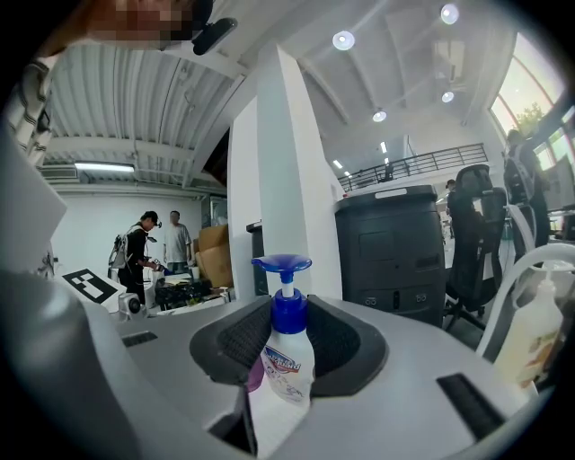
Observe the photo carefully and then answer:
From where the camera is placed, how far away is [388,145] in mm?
4112

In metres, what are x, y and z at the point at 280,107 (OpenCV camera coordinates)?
(-0.031, -0.519, 0.463)

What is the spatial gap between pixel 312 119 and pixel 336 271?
0.744 metres

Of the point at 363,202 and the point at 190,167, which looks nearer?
the point at 363,202

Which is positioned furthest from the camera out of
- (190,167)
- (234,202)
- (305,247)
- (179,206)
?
(179,206)

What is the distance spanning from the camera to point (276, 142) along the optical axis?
476 mm

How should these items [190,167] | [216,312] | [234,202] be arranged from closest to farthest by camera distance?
[216,312] < [234,202] < [190,167]

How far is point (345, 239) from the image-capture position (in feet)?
1.975

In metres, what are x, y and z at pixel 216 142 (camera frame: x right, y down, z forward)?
(-1.029, -1.247, 1.618)

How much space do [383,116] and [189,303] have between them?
6.693 meters

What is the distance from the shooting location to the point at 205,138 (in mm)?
1505

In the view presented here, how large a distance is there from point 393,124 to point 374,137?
0.941 metres

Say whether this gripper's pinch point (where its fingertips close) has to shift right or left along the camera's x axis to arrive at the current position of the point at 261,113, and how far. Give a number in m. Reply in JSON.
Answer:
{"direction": "left", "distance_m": 0.123}

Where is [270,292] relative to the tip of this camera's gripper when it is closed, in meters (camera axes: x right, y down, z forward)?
(-0.061, 0.197, 0.402)

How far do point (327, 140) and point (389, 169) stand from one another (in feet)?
8.498

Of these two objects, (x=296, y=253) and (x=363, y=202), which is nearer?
(x=296, y=253)

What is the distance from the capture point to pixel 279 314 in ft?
0.318

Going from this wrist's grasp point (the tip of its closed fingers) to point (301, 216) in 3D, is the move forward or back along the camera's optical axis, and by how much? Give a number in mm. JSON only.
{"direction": "forward", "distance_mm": 300}

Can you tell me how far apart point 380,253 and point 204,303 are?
1.034 m

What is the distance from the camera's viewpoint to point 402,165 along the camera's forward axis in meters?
3.796

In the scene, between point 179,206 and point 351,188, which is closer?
point 179,206

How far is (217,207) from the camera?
76.57 inches

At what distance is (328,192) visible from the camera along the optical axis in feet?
1.841

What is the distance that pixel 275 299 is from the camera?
0.336 feet

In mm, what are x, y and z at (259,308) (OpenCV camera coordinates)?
(-21, 57, 89)

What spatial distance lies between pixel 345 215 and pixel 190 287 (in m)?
1.358

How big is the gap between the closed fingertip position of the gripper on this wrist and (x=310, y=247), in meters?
0.304
